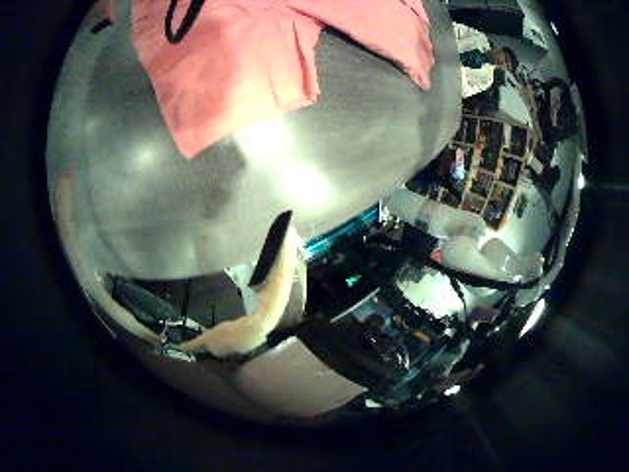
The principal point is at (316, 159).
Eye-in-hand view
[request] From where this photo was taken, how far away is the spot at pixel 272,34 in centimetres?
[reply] 11.3
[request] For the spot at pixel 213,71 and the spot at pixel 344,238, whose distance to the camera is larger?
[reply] spot at pixel 344,238
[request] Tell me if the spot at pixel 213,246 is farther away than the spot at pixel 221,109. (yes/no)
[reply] Yes.
